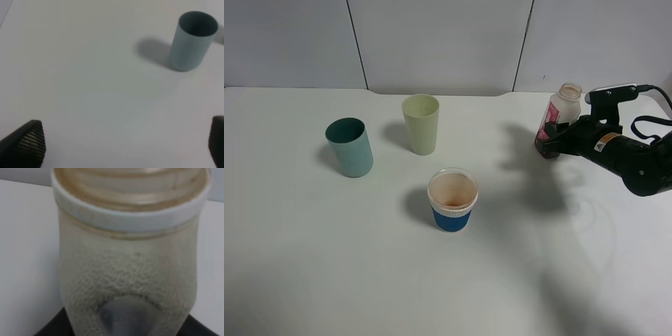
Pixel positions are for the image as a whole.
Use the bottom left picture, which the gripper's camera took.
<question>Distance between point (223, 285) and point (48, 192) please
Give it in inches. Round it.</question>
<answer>The distance is about 9 inches.</answer>
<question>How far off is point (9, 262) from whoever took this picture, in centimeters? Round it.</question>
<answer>It's about 20 centimeters away.</answer>
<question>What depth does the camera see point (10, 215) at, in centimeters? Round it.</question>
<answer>That's 26 centimeters.</answer>
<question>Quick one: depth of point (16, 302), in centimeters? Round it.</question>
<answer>17 centimeters or so.</answer>
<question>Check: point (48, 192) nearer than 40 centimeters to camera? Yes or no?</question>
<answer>Yes.</answer>
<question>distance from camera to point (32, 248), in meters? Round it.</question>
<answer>That's 0.22 meters.</answer>
